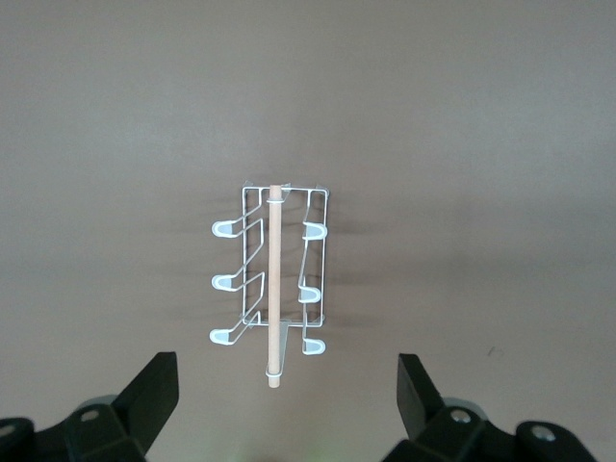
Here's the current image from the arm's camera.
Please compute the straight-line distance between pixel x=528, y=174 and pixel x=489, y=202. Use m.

Somewhere around 0.074 metres.

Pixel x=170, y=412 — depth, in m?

Close to 0.144 metres.

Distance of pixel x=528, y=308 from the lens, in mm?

I'd estimate 625 millimetres.

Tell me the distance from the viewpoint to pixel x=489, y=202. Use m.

That's 0.593 metres.

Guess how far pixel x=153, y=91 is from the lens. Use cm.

56.5 centimetres.

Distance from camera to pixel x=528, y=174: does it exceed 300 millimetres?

yes

